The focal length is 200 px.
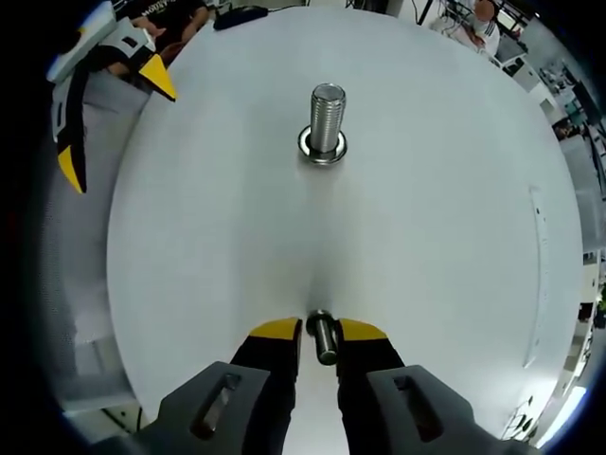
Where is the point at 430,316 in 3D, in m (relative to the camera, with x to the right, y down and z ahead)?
(0.099, 0.069, 0.133)

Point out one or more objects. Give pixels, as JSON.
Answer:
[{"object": "small bolt", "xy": [325, 343]}]

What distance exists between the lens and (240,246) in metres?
0.140

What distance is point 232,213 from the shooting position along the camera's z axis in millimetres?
144

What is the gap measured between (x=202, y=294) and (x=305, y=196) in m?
0.110

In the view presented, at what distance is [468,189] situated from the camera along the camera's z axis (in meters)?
0.151

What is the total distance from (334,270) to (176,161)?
17.3 cm

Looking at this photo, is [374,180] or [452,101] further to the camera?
[452,101]

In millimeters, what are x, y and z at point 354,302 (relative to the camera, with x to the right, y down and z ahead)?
(32, 51, 135)

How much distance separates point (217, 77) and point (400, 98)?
8.41 inches

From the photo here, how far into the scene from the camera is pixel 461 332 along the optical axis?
0.130 metres

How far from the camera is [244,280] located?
13.7cm

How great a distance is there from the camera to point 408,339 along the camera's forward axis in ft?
0.428

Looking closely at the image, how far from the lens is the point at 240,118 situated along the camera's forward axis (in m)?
0.158

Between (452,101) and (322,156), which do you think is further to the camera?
(452,101)

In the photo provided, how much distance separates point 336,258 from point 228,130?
14.6 cm

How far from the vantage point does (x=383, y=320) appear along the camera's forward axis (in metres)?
0.133
